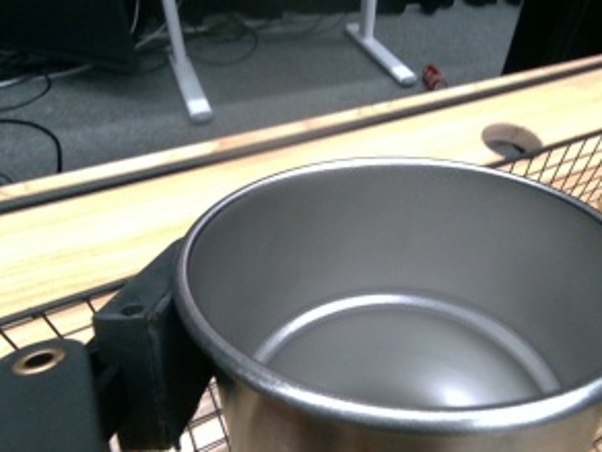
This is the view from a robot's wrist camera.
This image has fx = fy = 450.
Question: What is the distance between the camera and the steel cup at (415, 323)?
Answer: 0.12 m

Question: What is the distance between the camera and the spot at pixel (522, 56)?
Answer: 1.27 m

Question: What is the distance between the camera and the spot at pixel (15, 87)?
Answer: 1.58 m

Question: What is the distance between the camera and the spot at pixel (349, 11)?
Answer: 2.03 m

